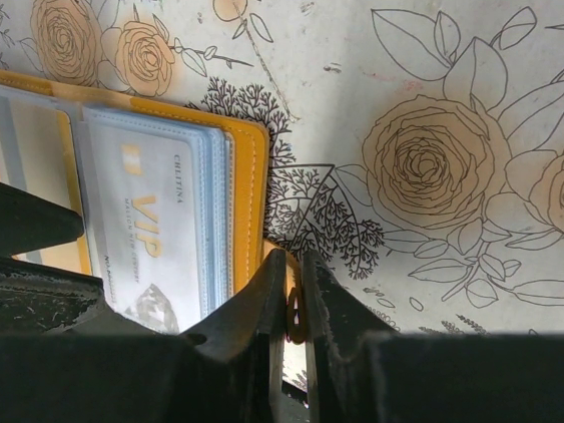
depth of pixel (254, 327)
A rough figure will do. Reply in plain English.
I'd estimate 3 inches.
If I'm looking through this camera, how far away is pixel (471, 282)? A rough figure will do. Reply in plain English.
Close to 5 inches.
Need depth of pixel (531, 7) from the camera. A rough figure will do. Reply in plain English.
Estimated at 4 inches.
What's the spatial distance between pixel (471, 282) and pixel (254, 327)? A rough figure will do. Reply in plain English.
Looks like 3 inches.
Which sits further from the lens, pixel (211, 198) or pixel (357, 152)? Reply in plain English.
Pixel (211, 198) is the farther one.
